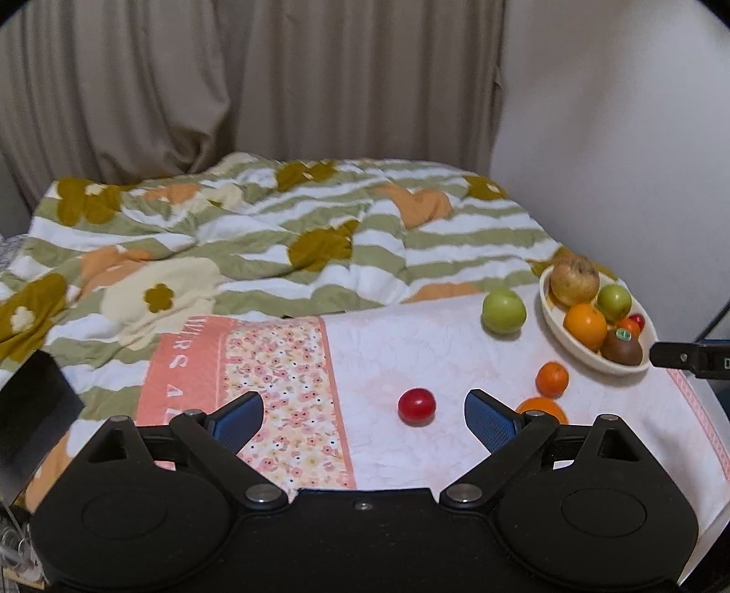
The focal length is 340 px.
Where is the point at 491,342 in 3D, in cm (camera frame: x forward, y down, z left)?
(36.9, 2.7, -14.3)

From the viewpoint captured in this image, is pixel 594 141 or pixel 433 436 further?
pixel 594 141

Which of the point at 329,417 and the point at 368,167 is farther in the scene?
the point at 368,167

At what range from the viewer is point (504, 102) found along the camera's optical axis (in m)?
1.115

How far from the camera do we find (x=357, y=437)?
283mm

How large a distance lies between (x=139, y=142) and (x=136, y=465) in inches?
52.97

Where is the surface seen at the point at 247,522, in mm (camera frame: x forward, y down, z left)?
(53, 38, 22)

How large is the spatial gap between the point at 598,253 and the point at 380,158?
0.976m

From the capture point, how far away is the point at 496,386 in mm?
328

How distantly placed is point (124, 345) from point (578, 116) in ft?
4.578

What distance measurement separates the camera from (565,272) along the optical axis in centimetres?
38.3

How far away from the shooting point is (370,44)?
97.0cm

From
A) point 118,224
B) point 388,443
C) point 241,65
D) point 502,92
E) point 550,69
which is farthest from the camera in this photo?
point 502,92

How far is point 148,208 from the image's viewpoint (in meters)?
0.783

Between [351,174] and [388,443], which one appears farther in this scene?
[351,174]

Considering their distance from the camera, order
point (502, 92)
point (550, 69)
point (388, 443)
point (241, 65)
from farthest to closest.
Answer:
point (502, 92)
point (241, 65)
point (550, 69)
point (388, 443)

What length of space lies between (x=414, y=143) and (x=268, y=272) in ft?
3.399

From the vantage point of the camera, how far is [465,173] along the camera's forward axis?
47.53 inches

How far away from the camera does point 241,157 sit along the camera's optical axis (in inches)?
44.34

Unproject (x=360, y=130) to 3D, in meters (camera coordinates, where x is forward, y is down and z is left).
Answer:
(1.255, -0.779, 0.020)

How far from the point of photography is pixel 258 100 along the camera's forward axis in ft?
3.451

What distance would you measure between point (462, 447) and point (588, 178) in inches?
40.15

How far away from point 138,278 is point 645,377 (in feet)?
3.047
